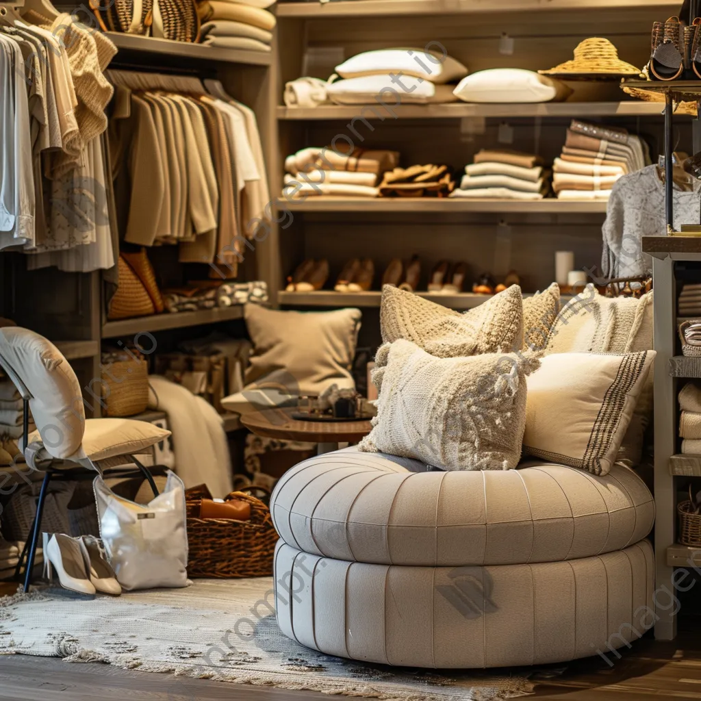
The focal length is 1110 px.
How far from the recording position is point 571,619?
109 inches

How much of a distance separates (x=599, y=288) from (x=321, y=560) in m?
1.70

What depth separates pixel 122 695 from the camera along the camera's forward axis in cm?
270

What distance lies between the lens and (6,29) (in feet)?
12.5

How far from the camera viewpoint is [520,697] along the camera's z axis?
265 cm

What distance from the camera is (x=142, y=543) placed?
3.58 metres

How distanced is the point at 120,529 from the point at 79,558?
0.17 meters

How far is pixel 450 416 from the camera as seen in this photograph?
9.64ft

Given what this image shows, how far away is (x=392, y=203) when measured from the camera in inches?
200

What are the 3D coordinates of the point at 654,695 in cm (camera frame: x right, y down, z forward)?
(73, 83, 267)

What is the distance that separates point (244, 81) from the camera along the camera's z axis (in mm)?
5254

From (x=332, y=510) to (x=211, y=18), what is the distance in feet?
9.49

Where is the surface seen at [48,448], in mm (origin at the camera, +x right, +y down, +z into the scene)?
(-965, 314, 3543)

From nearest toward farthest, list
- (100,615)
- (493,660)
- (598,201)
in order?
1. (493,660)
2. (100,615)
3. (598,201)

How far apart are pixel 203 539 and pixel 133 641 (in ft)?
2.45

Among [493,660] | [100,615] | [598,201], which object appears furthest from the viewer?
[598,201]

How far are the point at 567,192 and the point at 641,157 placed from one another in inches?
13.5

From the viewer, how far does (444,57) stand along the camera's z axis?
502 centimetres

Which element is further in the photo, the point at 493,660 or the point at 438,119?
the point at 438,119

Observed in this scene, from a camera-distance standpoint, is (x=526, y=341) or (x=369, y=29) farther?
(x=369, y=29)

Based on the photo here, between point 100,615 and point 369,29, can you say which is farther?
point 369,29

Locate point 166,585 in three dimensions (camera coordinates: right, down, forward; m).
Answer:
(-0.60, 0.77, 3.64)

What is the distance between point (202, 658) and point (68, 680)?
346mm
